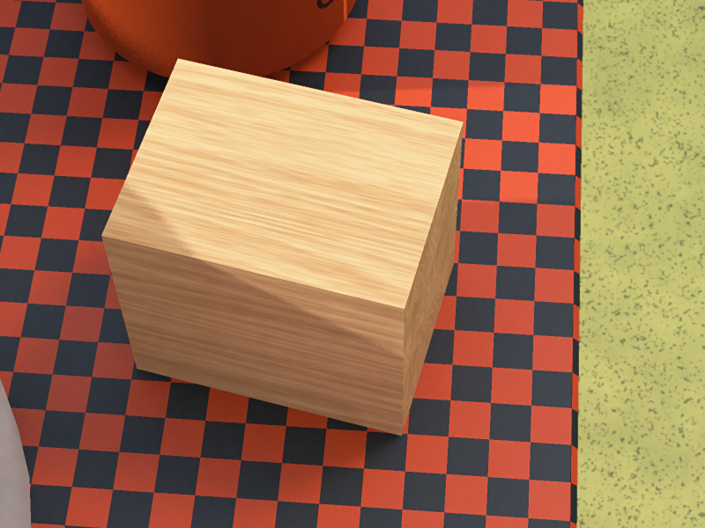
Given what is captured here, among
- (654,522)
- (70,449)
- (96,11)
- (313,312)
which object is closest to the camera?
(313,312)

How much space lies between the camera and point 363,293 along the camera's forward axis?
0.38m

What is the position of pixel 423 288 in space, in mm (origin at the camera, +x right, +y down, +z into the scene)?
(17, 6, 400)

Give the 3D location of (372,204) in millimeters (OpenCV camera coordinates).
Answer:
(5, -14, 388)

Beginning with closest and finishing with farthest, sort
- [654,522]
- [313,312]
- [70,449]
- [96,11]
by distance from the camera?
[313,312] < [70,449] < [96,11] < [654,522]

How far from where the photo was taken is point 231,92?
0.41 metres

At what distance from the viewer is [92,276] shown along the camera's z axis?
1.493ft

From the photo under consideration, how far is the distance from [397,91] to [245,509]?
0.444 feet

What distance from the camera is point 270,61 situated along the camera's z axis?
18.81 inches

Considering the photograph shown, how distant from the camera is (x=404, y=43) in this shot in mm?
495

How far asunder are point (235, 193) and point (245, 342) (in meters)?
0.04

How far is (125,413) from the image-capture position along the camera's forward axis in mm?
433

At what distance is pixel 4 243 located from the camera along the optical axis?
461 mm

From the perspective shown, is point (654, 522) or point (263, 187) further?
point (654, 522)

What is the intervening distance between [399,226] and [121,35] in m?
0.13

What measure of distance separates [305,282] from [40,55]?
157 millimetres

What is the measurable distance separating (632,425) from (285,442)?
3.156ft

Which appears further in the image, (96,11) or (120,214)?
(96,11)

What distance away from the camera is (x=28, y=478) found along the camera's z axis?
1.386 ft

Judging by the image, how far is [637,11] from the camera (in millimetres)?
1579

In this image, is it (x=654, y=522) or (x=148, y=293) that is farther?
(x=654, y=522)

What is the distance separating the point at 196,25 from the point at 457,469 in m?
0.14

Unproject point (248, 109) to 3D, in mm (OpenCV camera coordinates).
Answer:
(-25, -37, 403)
